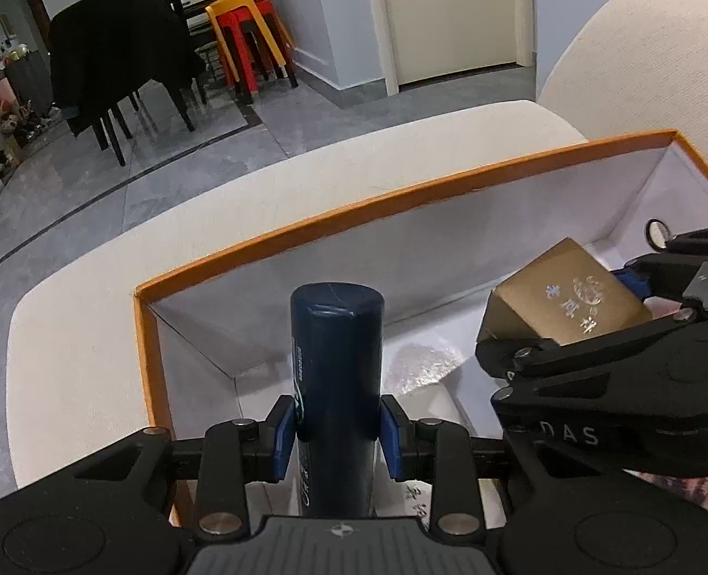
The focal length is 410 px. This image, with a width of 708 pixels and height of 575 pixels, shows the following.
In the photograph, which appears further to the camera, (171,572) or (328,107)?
(328,107)

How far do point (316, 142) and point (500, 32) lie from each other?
3.679 feet

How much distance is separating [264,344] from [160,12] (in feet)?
5.79

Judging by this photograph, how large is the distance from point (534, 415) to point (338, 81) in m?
1.72

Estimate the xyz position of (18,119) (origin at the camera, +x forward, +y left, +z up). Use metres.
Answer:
(3.028, 3.648, 1.917)

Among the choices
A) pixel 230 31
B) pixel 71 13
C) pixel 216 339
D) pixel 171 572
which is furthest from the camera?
pixel 230 31

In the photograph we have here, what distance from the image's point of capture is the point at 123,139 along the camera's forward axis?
1.97 m

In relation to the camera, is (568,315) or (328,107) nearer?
(568,315)

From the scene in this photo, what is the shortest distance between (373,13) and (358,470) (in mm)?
1690

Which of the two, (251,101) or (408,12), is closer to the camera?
(408,12)

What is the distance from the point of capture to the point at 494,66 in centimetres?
177.3

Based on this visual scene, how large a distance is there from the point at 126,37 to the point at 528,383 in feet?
6.23

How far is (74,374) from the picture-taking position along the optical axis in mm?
240

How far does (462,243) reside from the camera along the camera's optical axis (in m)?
0.20

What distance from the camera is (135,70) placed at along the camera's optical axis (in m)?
1.41

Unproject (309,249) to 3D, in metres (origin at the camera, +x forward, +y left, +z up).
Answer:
(0.155, 0.017, 0.015)

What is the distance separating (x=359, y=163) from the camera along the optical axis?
0.33 m

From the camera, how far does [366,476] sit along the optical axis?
130mm

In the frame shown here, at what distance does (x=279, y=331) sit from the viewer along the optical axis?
205 mm

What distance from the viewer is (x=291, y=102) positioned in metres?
1.76

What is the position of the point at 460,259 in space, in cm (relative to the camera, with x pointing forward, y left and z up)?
(21.0, -5.6, 1.5)

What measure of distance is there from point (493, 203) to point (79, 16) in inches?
72.87

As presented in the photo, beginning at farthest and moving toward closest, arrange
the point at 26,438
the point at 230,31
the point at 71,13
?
the point at 230,31 > the point at 71,13 > the point at 26,438
